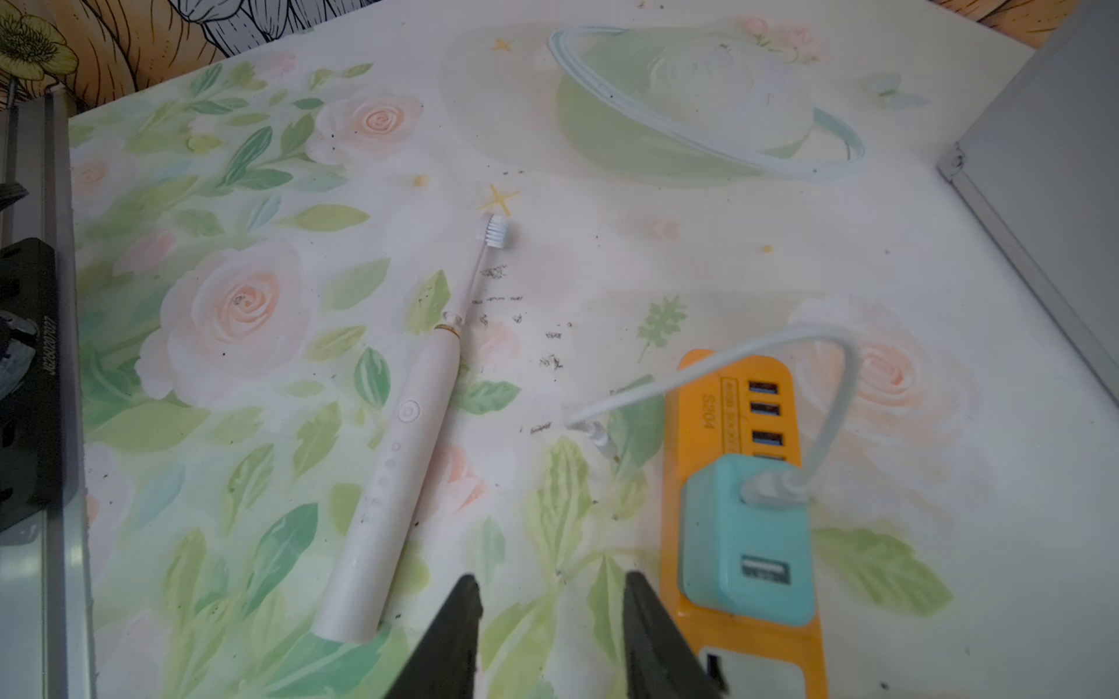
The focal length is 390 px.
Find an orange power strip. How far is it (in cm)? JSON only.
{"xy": [713, 418], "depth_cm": 16.5}
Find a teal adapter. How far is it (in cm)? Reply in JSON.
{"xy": [743, 544], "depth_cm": 10.6}
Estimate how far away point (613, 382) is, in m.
0.209
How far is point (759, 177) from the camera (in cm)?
26.6
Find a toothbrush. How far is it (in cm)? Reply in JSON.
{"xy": [355, 595], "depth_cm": 15.9}
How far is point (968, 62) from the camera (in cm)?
30.4
